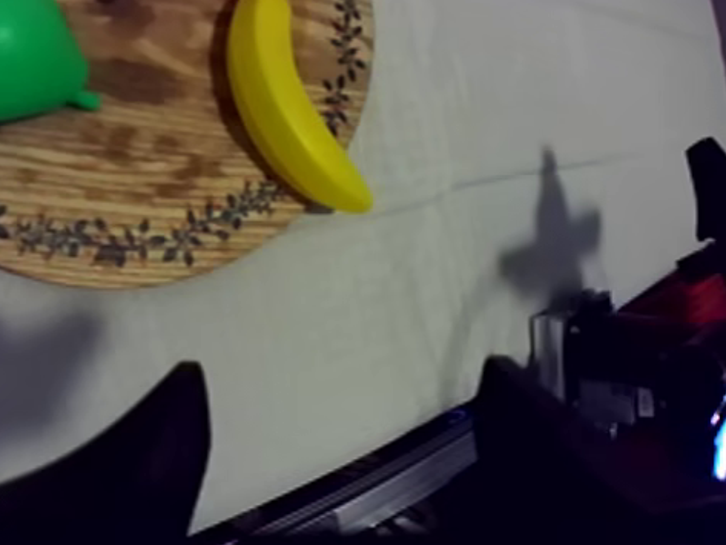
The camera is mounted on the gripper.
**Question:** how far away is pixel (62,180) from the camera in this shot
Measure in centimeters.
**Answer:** Roughly 27.7 cm

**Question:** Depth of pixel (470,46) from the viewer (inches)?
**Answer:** Roughly 18.5 in

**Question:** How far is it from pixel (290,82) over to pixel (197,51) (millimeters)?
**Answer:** Roughly 63 mm

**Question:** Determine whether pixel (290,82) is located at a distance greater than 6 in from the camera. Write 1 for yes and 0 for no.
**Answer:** 1

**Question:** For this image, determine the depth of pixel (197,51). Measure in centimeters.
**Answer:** Roughly 32.6 cm

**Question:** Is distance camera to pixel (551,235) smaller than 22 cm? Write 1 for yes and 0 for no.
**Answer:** 0

